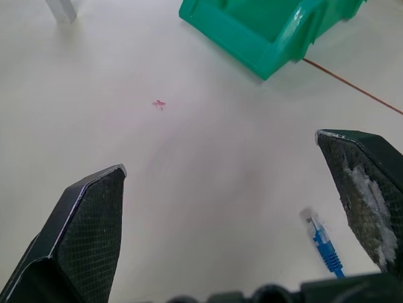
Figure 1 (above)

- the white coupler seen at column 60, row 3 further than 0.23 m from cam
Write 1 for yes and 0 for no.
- 1
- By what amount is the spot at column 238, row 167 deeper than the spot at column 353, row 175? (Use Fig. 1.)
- The gap is 0.165 m.
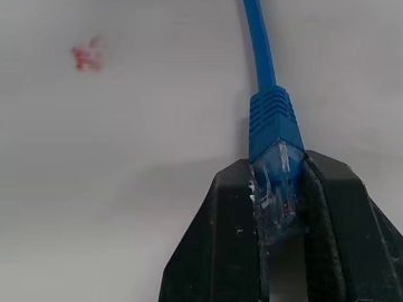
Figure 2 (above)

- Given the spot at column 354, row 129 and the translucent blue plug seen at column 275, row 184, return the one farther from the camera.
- the spot at column 354, row 129
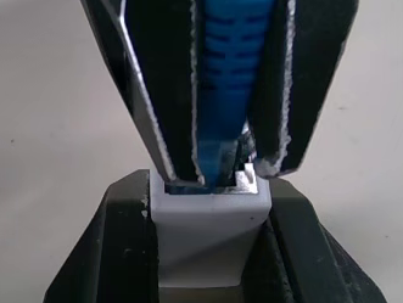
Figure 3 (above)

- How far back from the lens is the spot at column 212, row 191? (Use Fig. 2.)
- 0.078 m from the camera.
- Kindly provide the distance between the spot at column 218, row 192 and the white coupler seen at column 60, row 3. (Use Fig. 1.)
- 0.254 m
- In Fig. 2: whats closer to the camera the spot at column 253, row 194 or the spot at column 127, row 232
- Looks like the spot at column 253, row 194.
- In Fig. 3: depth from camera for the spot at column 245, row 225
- Somewhere near 0.078 m.
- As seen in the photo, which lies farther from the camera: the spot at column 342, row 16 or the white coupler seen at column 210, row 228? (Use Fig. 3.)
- My answer is the white coupler seen at column 210, row 228.
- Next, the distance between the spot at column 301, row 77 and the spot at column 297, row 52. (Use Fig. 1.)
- Approximately 0.024 m.
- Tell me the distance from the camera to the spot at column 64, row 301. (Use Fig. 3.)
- About 0.063 m.
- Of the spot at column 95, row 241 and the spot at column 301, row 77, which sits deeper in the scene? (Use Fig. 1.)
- The spot at column 301, row 77 is farther.
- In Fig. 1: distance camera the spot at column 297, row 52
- 0.279 m.
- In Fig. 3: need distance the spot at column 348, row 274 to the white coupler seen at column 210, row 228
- Best guess: 0.021 m.
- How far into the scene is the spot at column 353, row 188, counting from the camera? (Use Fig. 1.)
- About 0.081 m from the camera.
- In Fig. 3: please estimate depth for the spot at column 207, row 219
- Its depth is about 0.075 m.
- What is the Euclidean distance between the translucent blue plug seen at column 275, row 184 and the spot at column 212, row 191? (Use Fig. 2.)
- Just about 0.017 m.
